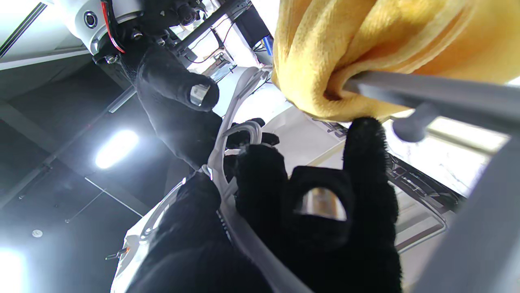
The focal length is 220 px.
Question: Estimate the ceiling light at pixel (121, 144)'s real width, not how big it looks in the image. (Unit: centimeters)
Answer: 29.7 cm or so.

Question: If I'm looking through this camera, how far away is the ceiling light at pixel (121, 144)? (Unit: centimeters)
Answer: Roughly 315.9 cm.

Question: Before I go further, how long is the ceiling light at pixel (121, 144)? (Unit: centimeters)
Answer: 65.9 cm.

